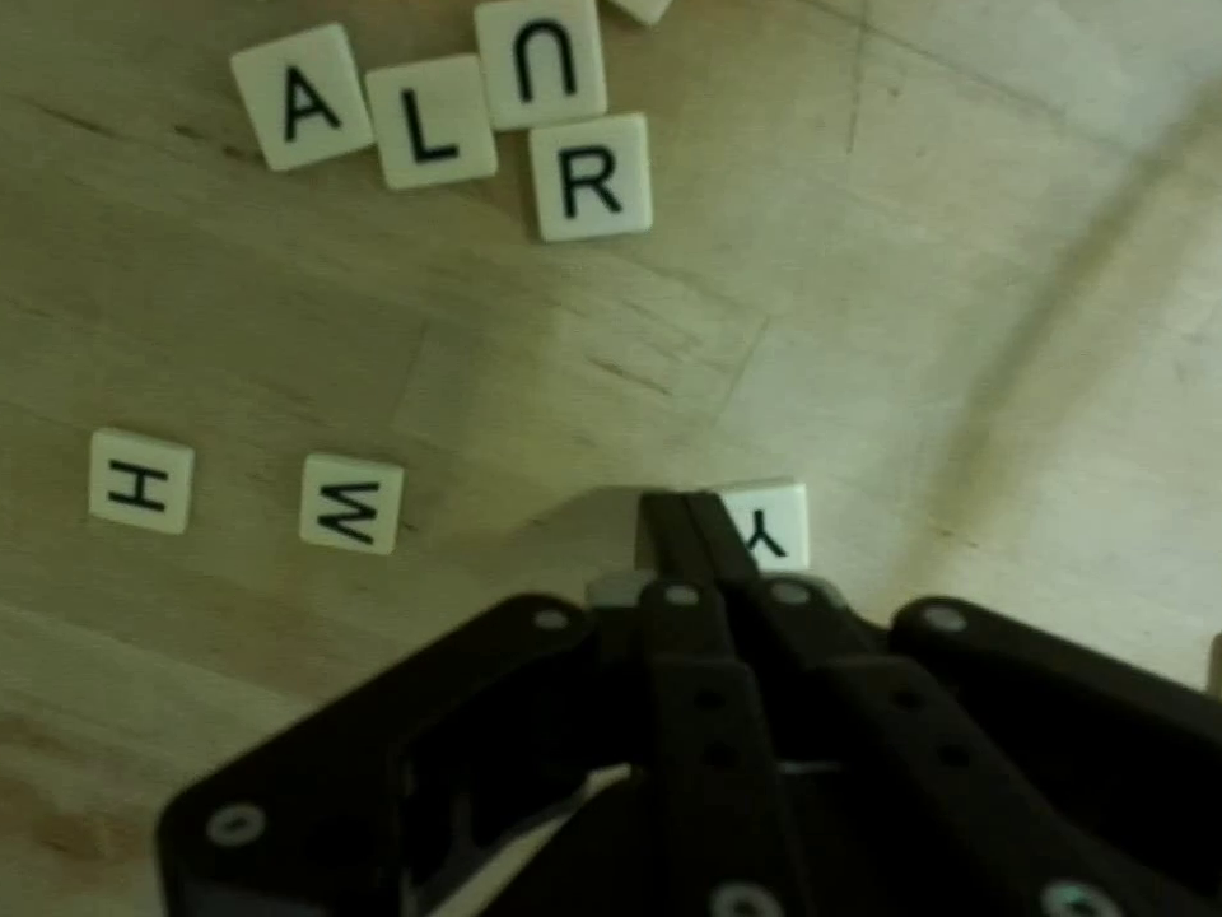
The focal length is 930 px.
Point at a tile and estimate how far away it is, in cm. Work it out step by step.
Pixel: (293, 71)
Opposite edges: (249, 116), (358, 82)
Size in the image = √((358 − 249)² + (116 − 82)²) = 114 px
True size ≈ 1.8 cm
Depth = focal length × true size / size in the image = 930 × 1.8 / 114 = 14.7 cm
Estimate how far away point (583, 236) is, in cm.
15.5
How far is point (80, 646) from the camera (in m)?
0.20
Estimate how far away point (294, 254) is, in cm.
16.4
